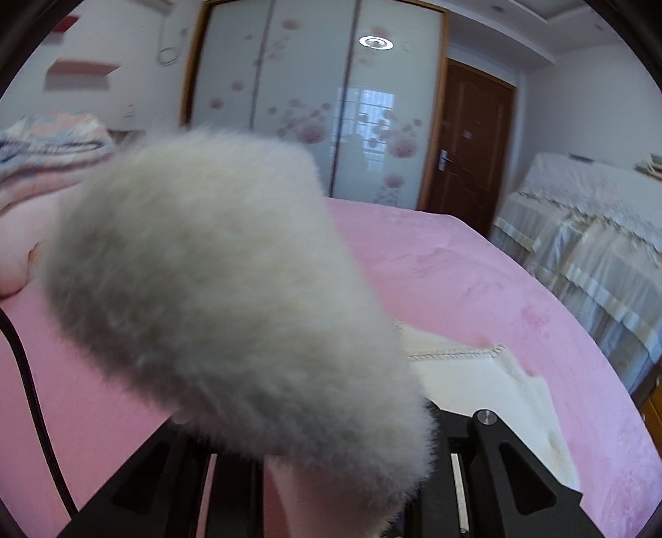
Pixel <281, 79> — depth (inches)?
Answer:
Approximately 70.7 in
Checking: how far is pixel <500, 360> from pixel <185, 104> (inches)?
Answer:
Approximately 107.3 in
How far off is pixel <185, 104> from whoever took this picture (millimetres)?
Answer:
Approximately 1791 mm
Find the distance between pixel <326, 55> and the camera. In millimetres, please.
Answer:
Approximately 1670 mm
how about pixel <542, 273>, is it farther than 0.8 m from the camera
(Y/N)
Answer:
Y
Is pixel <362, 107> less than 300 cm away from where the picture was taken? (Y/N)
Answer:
Y
